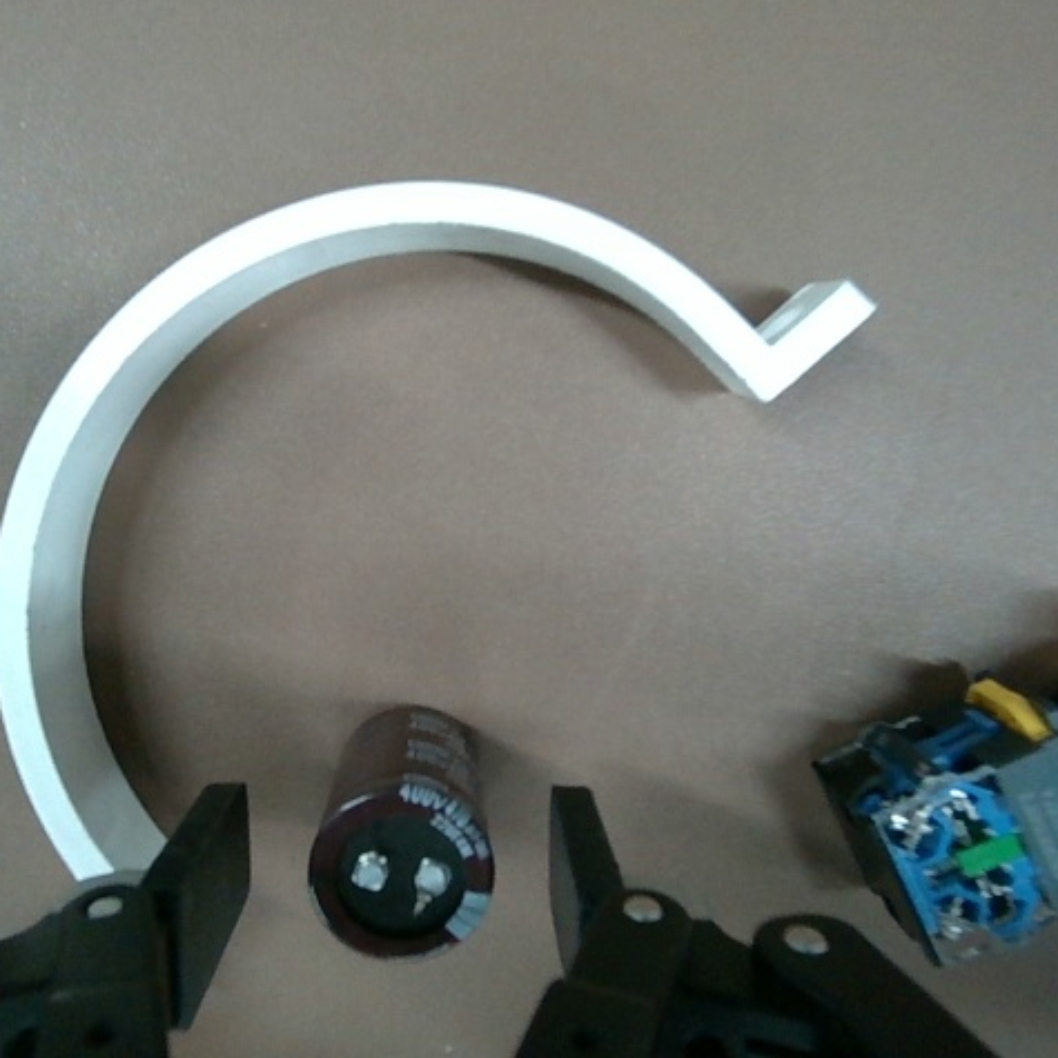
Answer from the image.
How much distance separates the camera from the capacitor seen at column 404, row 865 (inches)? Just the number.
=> 5.4
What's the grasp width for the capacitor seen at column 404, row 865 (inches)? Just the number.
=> 1.1
